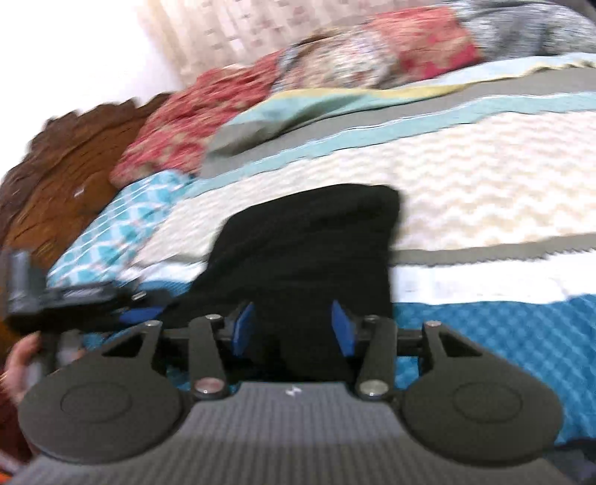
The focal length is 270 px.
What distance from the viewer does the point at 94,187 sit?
2.801ft

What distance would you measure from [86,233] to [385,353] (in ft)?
3.171

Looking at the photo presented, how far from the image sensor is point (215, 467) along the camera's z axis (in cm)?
3.3

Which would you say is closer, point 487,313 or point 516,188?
point 487,313

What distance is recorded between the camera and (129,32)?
102.3 cm

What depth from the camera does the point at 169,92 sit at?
47.95 inches

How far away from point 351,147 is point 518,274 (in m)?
0.389

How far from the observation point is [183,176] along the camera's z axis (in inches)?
35.12

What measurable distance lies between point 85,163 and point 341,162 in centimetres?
97.0

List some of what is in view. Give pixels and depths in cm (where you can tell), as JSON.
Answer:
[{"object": "wooden headboard", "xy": [63, 157], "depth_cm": 74.6}, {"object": "pants", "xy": [309, 243]}]

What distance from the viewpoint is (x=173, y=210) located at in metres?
0.793

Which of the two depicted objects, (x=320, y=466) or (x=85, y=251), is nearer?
(x=320, y=466)

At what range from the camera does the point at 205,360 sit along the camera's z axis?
0.066m

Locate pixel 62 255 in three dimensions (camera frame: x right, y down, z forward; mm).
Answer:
(-775, 56, 694)

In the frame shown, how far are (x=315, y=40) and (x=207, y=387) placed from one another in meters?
1.074

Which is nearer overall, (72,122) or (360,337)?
(360,337)

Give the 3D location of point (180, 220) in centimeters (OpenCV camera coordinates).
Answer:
(-30.0, -4.9, 69.7)

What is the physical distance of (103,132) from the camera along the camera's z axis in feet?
2.971
